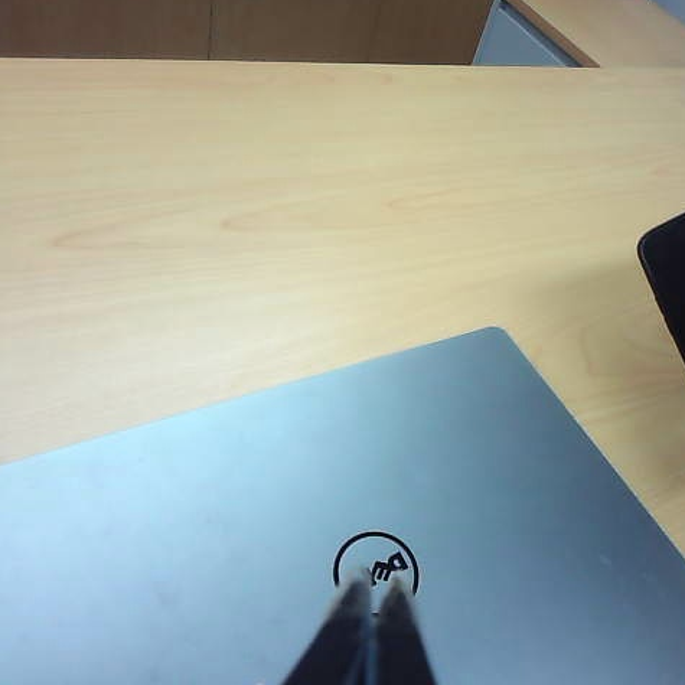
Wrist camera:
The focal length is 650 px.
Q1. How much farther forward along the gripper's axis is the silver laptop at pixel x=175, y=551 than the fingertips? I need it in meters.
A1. 0.136 meters.

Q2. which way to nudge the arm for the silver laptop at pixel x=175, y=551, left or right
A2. Left.

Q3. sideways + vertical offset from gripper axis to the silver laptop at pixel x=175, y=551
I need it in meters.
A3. 0.105 meters left and 0.135 meters down.

